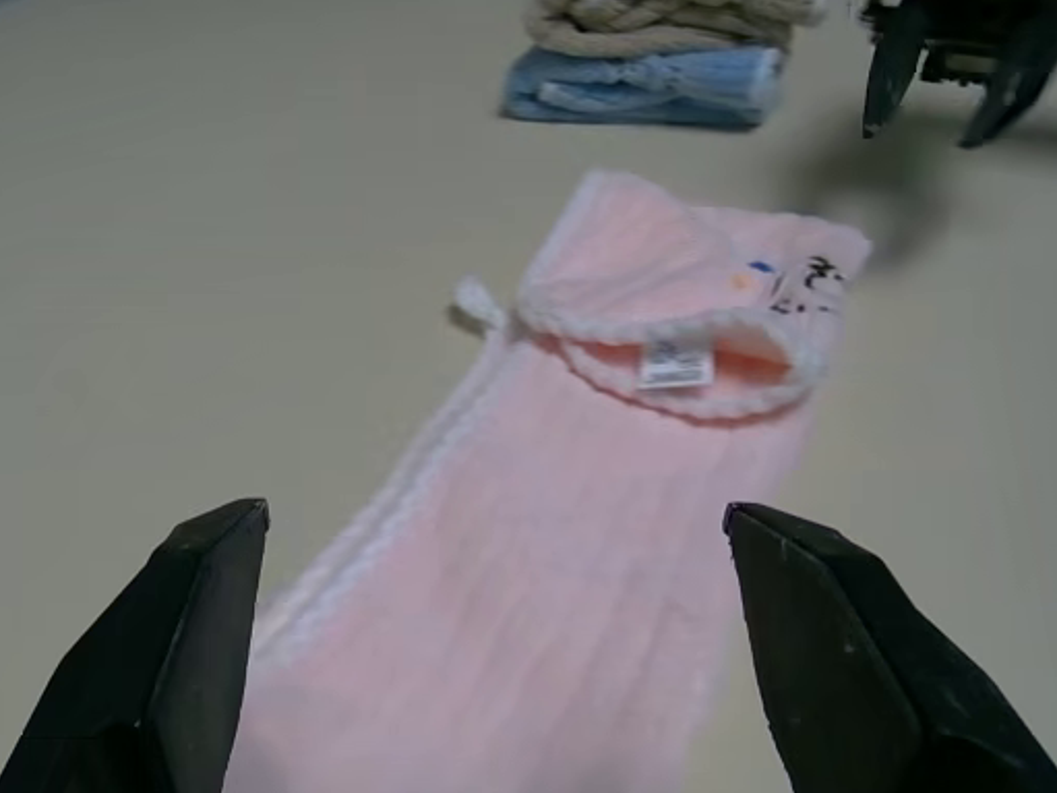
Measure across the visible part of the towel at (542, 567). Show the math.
Actual size: about 12.5 cm
Edge pixels: (367, 507), (727, 631)
Apparent size = sqrt((727 - 367)^2 + (631 - 507)^2) = 381 px
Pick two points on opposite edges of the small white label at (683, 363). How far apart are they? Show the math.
Actual size: about 2.6 cm
Edge pixels: (640, 366), (713, 362)
Apparent size = sqrt((713 - 640)^2 + (366 - 362)^2) = 73 px
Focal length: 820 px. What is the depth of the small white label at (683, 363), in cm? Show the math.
Depth = focal length * actual size / apparent size = 820 * 2.6 / 73 = 29.2 cm
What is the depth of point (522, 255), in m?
0.415
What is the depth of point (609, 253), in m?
0.358
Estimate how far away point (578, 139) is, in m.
0.517
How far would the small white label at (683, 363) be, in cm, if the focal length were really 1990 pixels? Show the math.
Depth = focal length * actual size / apparent size = 1990 * 2.6 / 73 = 70.9 cm
